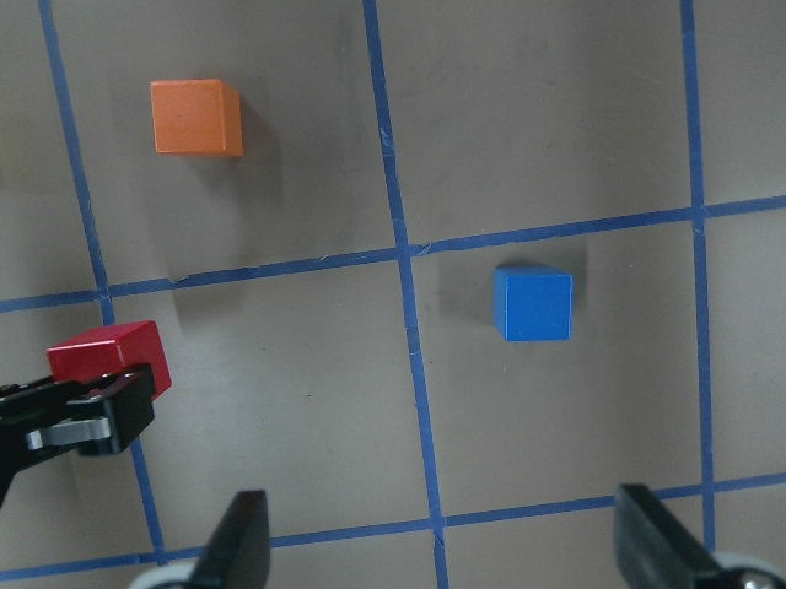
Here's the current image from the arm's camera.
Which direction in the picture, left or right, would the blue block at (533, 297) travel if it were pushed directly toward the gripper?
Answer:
left
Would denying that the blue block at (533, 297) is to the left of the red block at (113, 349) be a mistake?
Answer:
no
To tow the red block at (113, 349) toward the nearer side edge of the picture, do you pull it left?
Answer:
yes
